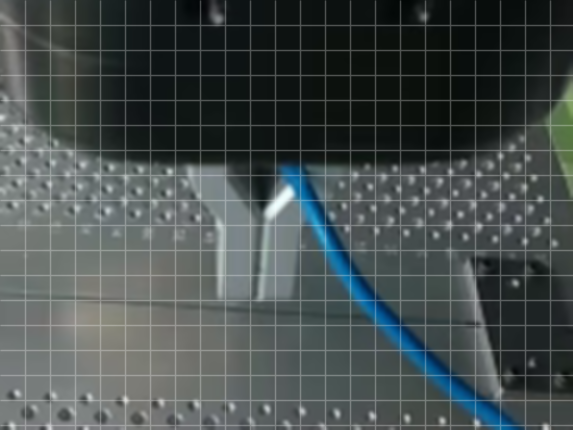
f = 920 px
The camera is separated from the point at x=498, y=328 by 57.8 cm.
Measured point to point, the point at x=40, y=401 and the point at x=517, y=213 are 34.7 cm apart.
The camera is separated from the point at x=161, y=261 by 57.2 cm.
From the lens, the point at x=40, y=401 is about 49.3 cm away.
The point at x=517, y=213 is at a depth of 65.3 cm.
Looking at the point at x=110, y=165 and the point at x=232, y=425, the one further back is the point at x=110, y=165.
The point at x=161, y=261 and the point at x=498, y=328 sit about 21.0 cm from each other.
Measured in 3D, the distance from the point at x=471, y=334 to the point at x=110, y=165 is 25.9 cm.
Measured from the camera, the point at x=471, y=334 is 57.7 cm away.
